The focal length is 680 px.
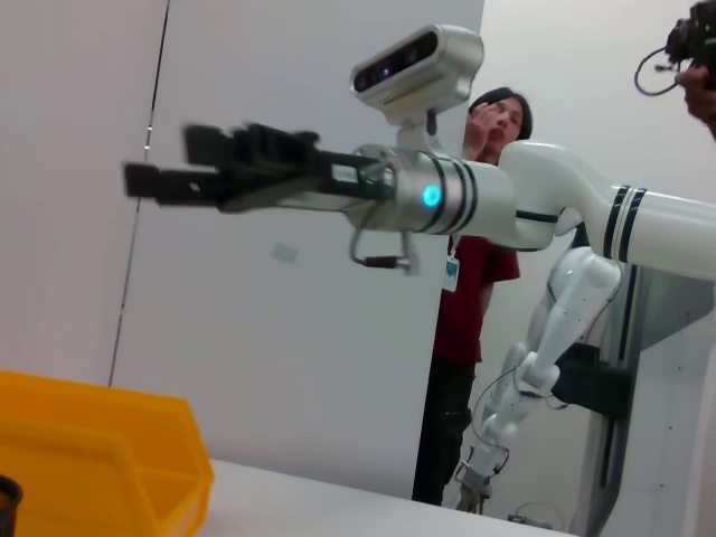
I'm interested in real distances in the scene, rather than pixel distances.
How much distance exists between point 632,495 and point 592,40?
1.572m

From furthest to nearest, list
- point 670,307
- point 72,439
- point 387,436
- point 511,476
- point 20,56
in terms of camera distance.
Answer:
point 511,476, point 670,307, point 387,436, point 20,56, point 72,439

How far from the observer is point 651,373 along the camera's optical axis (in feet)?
6.674

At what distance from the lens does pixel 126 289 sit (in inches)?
34.12

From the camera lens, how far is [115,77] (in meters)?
0.783

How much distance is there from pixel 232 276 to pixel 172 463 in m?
0.331

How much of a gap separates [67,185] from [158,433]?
307 mm

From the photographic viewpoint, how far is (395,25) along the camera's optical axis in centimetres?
85.0

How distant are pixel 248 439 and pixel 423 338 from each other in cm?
24.9

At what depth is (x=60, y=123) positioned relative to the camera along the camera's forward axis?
69.3 cm

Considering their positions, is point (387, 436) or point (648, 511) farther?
point (648, 511)

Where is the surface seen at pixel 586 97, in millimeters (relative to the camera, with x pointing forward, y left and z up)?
(2488, -854, 628)

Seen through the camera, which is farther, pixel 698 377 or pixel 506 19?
pixel 506 19

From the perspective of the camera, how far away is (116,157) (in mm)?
811

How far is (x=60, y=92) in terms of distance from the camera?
68.5cm

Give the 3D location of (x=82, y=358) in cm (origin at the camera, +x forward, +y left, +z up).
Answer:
(80.3, 31.4, -10.2)

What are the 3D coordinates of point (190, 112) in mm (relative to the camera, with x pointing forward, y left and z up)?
(869, 203, 202)

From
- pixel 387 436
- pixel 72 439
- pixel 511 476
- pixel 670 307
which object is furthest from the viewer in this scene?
pixel 511 476

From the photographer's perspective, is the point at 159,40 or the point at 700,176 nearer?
the point at 159,40

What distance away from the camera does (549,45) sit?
2.499 meters

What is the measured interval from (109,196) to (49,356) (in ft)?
0.641

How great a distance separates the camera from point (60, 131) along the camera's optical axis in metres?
0.695

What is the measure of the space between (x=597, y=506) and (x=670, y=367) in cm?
46.6
